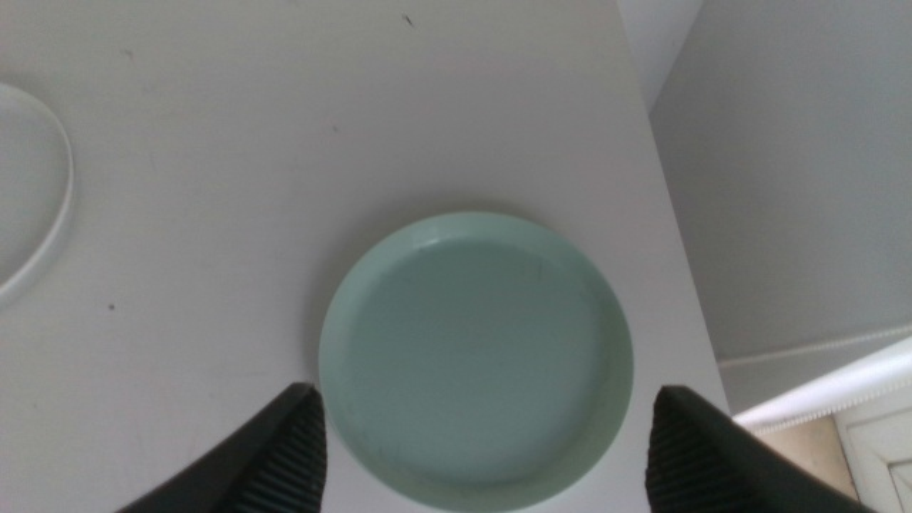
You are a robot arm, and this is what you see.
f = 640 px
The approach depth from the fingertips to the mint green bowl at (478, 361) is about 250 mm.
